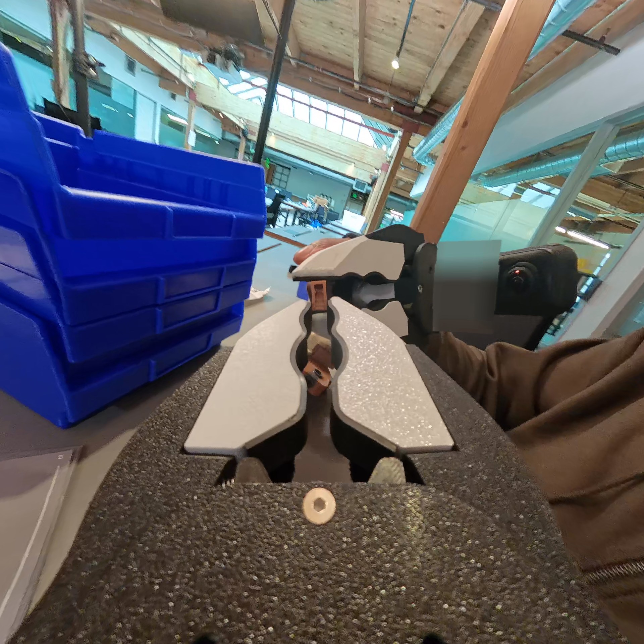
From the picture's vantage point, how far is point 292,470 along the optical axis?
23.9 centimetres

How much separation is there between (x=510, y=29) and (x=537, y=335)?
1512 mm

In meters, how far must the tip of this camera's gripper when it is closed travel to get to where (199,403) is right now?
0.084

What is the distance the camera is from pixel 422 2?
10.190ft

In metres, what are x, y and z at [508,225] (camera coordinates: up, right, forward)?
(1.171, 2.263, 3.269)

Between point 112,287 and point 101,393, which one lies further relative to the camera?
point 101,393

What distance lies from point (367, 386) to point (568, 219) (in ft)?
20.253

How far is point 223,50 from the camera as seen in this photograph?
4.483 metres

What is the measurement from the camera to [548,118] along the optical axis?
301.6 centimetres

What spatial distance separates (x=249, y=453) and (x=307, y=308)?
0.068 meters

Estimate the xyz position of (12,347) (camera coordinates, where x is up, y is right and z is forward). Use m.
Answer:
(-0.017, -0.207, 0.181)

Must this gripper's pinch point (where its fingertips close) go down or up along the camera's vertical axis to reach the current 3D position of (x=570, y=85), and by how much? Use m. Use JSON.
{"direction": "up", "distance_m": 2.448}

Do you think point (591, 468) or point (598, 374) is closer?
point (591, 468)

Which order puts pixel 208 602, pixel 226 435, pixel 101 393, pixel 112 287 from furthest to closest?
1. pixel 101 393
2. pixel 112 287
3. pixel 226 435
4. pixel 208 602

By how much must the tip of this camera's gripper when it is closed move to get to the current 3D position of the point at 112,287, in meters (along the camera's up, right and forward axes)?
(0.013, -0.135, 0.031)

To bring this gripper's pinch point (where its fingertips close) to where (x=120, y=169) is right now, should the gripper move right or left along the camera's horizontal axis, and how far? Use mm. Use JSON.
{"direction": "left", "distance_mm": 259}

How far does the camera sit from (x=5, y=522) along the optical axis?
0.491 ft

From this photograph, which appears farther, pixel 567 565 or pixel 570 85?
pixel 570 85

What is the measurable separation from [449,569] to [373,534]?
0.012 meters

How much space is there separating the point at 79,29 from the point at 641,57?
361.3cm

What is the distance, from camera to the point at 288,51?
177.85 inches

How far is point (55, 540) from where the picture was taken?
0.501ft

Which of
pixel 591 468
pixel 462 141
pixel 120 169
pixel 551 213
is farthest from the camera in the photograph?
pixel 551 213

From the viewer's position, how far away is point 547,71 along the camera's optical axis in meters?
3.228

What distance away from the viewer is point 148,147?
1.093 feet

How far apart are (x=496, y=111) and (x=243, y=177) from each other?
1716 millimetres

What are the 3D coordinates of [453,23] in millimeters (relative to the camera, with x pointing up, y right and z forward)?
(3586, 1585, 3244)
